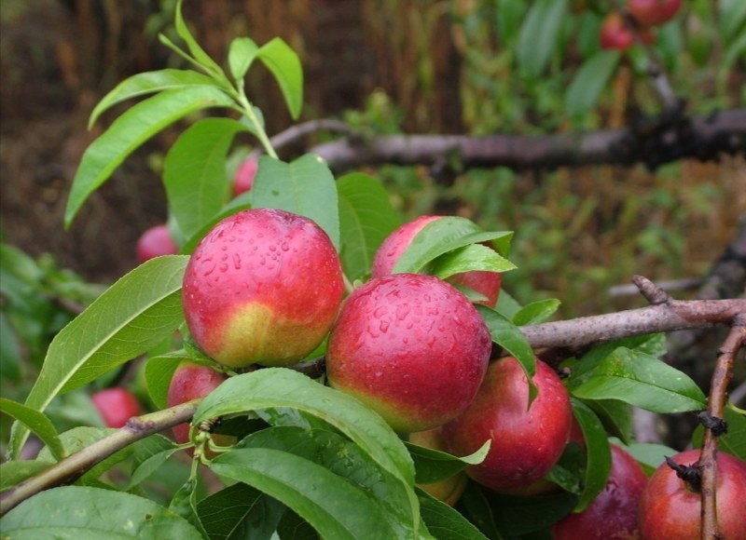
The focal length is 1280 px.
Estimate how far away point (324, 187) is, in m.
0.618
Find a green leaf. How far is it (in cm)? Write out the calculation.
Position in the image: (313, 405)
Endpoints: (224, 383), (408, 453)
Size in pixels = sqrt((408 - 224)^2 + (453 - 383)^2) = 197 px
True size ≈ 7.0 cm
Distance from the camera = focal length * true size / size in pixels = 1280 * 7.0 / 197 = 45.5 cm
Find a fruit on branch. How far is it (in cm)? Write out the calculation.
Position in the image: (408, 350)
Endpoints: (339, 318), (479, 382)
Size in pixels = sqrt((479 - 339)^2 + (382 - 318)^2) = 154 px
True size ≈ 6.0 cm
Distance from the camera = focal length * true size / size in pixels = 1280 * 6.0 / 154 = 49.9 cm
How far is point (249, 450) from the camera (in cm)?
47.9
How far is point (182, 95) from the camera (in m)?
0.647
